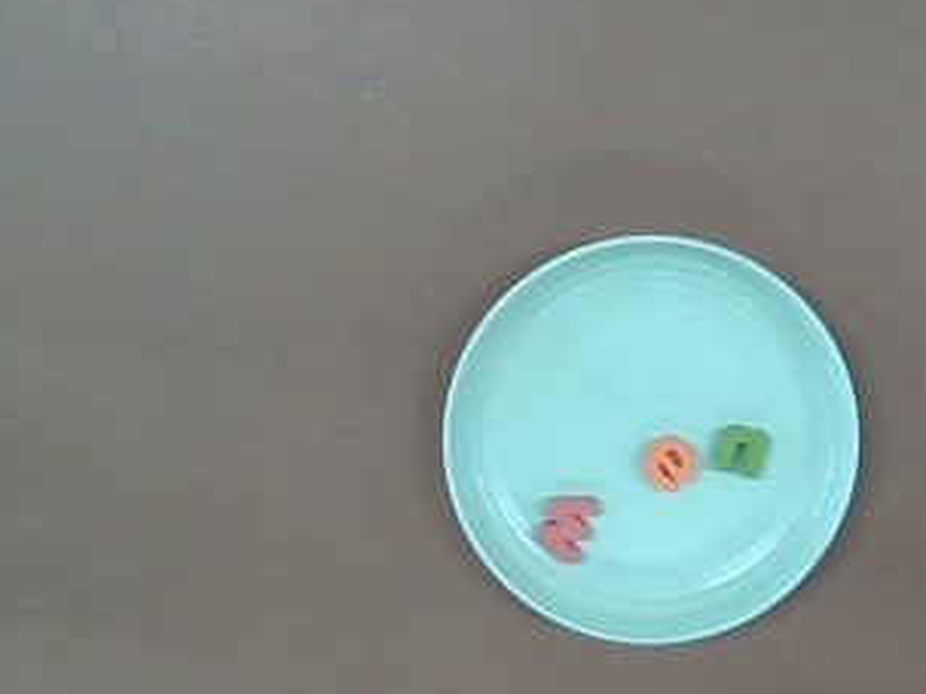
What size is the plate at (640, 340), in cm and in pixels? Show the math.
True size ≈ 19.8 cm
Edges: (444, 440), (857, 440)
Apparent size = 857 − 444 = 413 px
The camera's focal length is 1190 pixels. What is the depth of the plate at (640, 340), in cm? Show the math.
Depth = focal length × true size ÷ apparent size = 1190 × 19.8 ÷ 413 = 57.1 cm
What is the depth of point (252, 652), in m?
0.625
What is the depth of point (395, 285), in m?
0.573
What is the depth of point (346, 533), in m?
0.607
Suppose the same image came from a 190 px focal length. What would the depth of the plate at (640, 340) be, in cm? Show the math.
Depth = focal length × true size ÷ apparent size = 190 × 19.8 ÷ 413 = 9.1 cm
